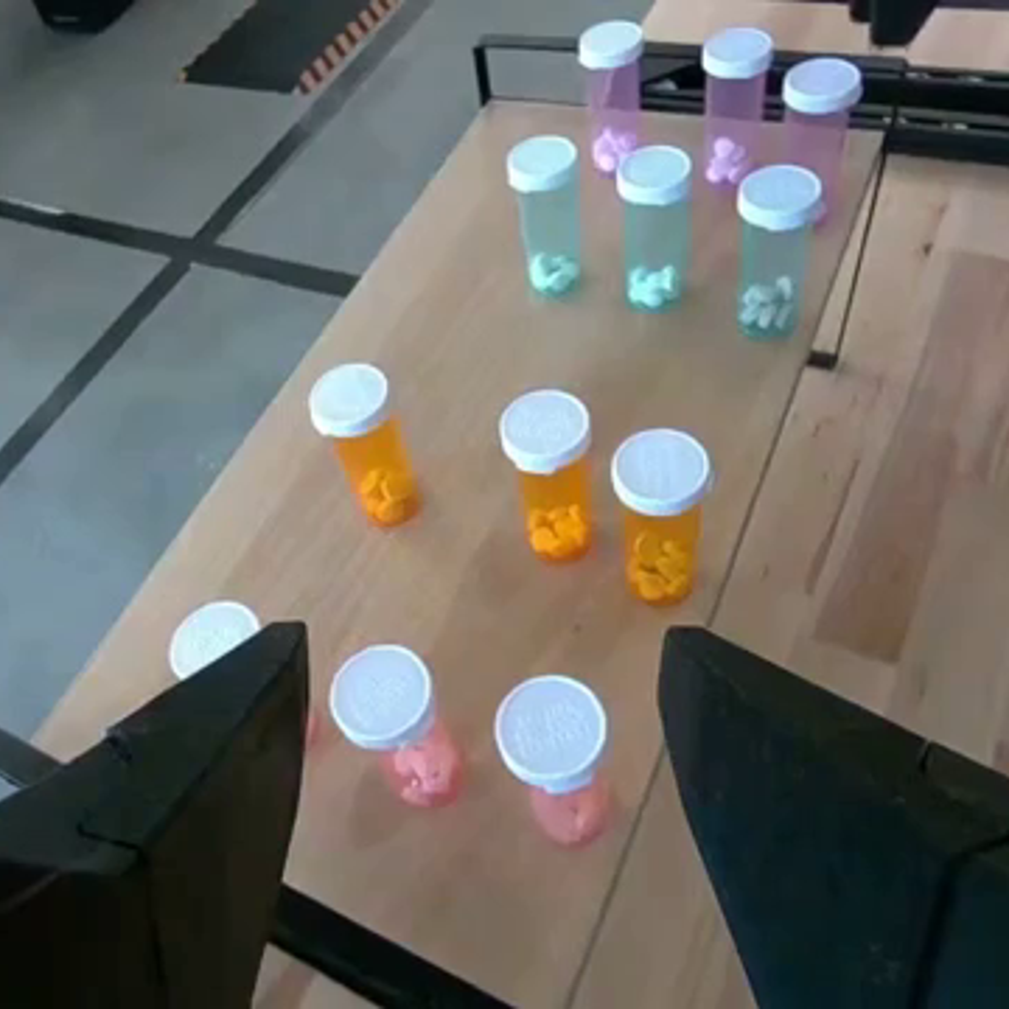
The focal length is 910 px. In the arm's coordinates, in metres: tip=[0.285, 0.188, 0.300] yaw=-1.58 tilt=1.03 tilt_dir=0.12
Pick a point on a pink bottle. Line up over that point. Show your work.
Pink bottle: at (385, 704)
Where the gripper would land: (598, 970)
Error right in the picture ≈ -0.042 m
Error up in the picture ≈ 0.052 m
Picture right, in the arm's axes = (cos(yaw), sin(yaw)) = (cos(-1.58), sin(-1.58)) = (-0.009, -1.000)
Picture up, in the arm's axes = (-sin(yaw), cos(yaw)) = (1.000, -0.009)
Move = error right × picture right + error up × picture up = -0.042 × (-0.009, -1.000) + 0.052 × (1.000, -0.009) = (0.052, 0.042) m
New position = tip + move = (0.285, 0.188) + (0.052, 0.042) = (0.337, 0.230) m
Distance to move = √(0.052² + 0.042²) = 0.067 m
Lined up to begin with (within 0.02 m)? 0.067 ≥ 0.02, so no
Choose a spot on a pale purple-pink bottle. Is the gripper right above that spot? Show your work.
Pale purple-pink bottle: at (738, 51)
Where the gripper would land: (598, 970)
Error right in the picture ≈ 0.103 m
Error up in the picture ≈ 0.321 m
Picture right, in the arm's axes = (cos(yaw), sin(yaw)) = (cos(-1.58), sin(-1.58)) = (-0.009, -1.000)
Picture up, in the arm's axes = (-sin(yaw), cos(yaw)) = (1.000, -0.009)
Move = error right × picture right + error up × picture up = 0.103 × (-0.009, -1.000) + 0.321 × (1.000, -0.009) = (0.320, -0.106) m
New position = tip + move = (0.285, 0.188) + (0.320, -0.106) = (0.605, 0.082) m
Distance to move = √(0.320² + (-0.106)²) = 0.337 m
Lined up (within 0.02 m)? 0.337 ≥ 0.02, so no
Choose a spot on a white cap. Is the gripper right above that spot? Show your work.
White cap: at (553, 713)
Where the gripper would land: (598, 970)
Error right in the picture ≈ 0.000 m
Error up in the picture ≈ 0.045 m
Picture right, in the arm's axes = (cos(yaw), sin(yaw)) = (cos(-1.58), sin(-1.58)) = (-0.009, -1.000)
Picture up, in the arm's axes = (-sin(yaw), cos(yaw)) = (1.000, -0.009)
Move = error right × picture right + error up × picture up = 0.000 × (-0.009, -1.000) + 0.045 × (1.000, -0.009) = (0.045, 0.000) m
New position = tip + move = (0.285, 0.188) + (0.045, 0.000) = (0.330, 0.188) m
Distance to move = √(0.045² + 0.000²) = 0.045 m
Lined up (within 0.02 m)? 0.045 ≥ 0.02, so no
